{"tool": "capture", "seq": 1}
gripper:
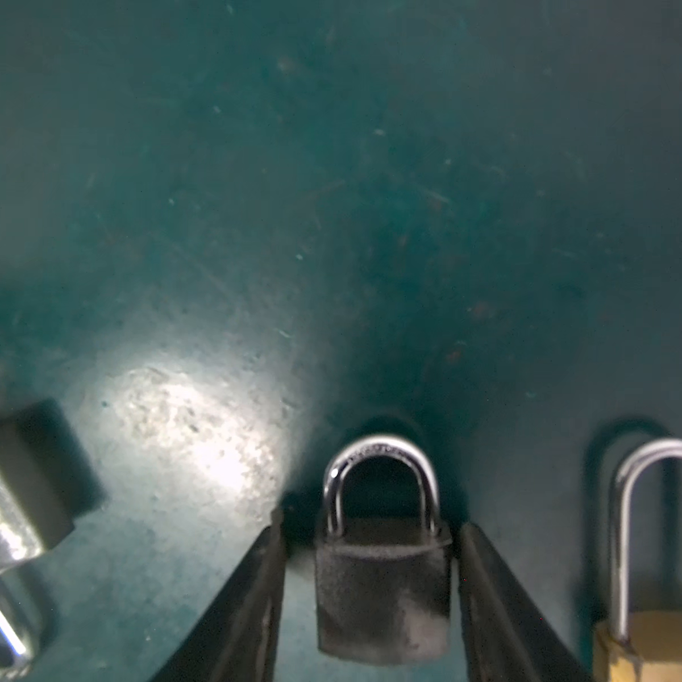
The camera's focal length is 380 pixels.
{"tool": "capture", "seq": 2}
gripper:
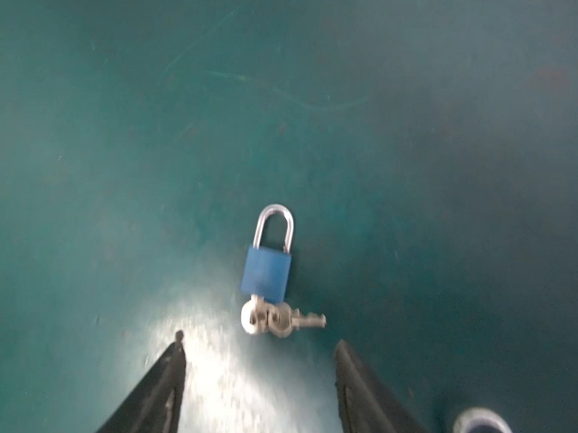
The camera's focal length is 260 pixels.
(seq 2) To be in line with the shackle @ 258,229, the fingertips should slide 0.001 m to the right.
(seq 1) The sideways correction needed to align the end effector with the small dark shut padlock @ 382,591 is 0.003 m to the right.
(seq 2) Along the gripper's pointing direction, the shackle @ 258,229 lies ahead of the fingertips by 0.066 m.
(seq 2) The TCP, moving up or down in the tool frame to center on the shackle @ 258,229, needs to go 0.012 m up.
